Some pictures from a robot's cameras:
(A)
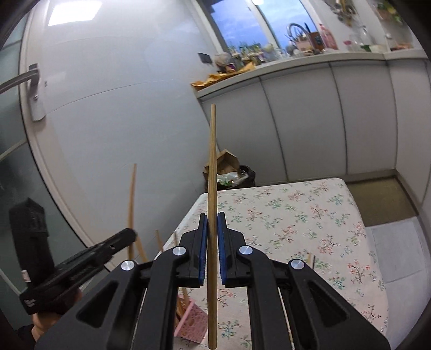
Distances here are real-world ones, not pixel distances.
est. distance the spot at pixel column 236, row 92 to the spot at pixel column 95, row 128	73 centimeters.
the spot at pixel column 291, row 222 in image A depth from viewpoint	41 centimeters.
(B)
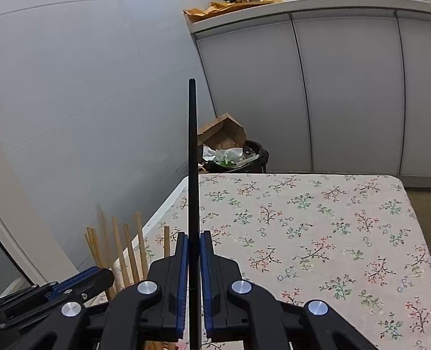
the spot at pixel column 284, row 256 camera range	39 centimeters.
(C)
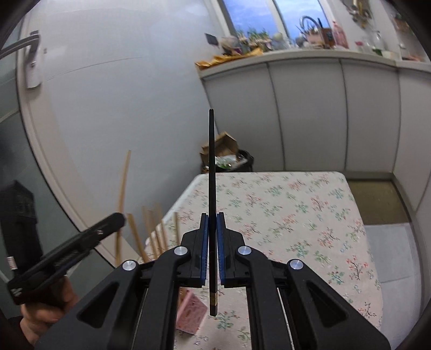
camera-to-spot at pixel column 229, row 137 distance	88 centimeters.
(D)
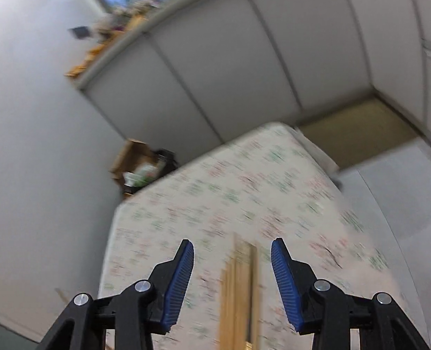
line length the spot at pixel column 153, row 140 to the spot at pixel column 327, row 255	93 centimeters.
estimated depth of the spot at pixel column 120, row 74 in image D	78 centimeters.
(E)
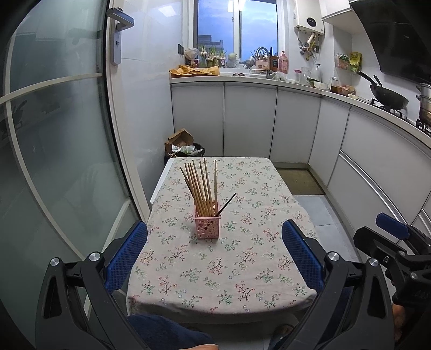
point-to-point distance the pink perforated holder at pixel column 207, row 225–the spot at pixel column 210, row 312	25 centimeters.
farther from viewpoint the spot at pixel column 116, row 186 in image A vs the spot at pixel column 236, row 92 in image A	The spot at pixel column 236, row 92 in image A.
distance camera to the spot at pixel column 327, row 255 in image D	25 centimeters.
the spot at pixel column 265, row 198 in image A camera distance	54 centimeters.
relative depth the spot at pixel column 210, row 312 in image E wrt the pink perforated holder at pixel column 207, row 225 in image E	-17 centimeters.
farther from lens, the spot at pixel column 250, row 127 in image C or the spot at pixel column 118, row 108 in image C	The spot at pixel column 250, row 127 in image C.
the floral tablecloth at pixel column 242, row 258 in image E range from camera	44 centimeters.
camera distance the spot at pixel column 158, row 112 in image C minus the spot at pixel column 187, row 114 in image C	-16 centimeters.
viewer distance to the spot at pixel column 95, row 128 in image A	45 centimeters.
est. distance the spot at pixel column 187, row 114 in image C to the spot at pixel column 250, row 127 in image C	37 centimeters.
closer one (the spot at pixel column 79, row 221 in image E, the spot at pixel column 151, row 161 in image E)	The spot at pixel column 79, row 221 in image E.
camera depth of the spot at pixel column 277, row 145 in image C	91 centimeters.
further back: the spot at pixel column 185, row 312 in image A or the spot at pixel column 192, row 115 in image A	The spot at pixel column 192, row 115 in image A.
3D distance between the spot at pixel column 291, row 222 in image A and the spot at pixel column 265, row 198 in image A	14 centimeters.
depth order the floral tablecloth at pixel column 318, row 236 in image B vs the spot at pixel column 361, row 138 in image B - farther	The spot at pixel column 361, row 138 in image B.
